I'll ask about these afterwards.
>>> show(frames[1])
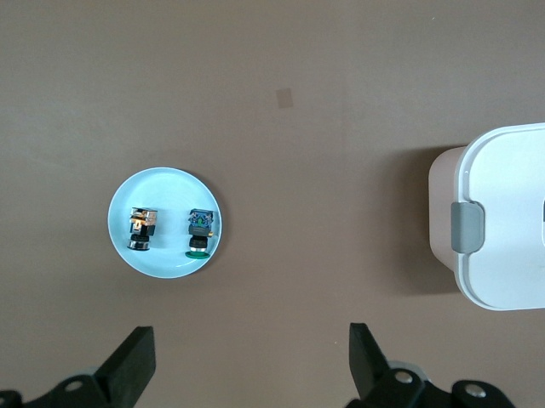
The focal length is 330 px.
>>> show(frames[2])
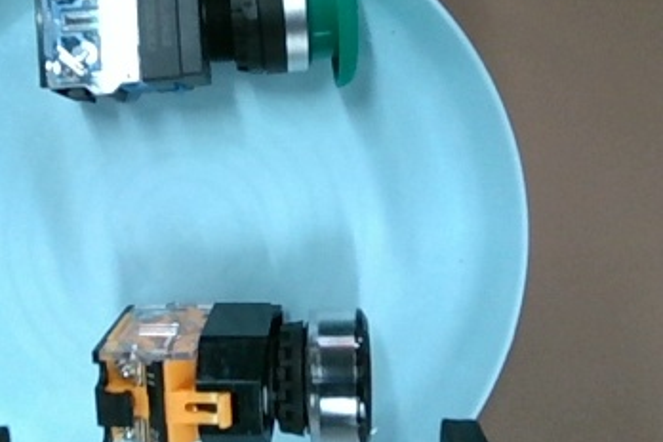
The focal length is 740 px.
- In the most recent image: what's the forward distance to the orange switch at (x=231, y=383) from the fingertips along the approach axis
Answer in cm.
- 1.1 centimeters
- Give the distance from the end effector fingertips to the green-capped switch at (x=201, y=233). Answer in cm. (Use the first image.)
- 37.7 centimeters
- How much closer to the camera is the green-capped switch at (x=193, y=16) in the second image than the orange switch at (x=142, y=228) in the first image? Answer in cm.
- 33.9 centimeters
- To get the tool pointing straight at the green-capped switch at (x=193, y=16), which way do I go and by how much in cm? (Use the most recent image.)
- Left by 1.0 centimeters / up by 9.5 centimeters
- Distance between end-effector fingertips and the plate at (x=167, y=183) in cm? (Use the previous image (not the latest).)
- 42.0 centimeters
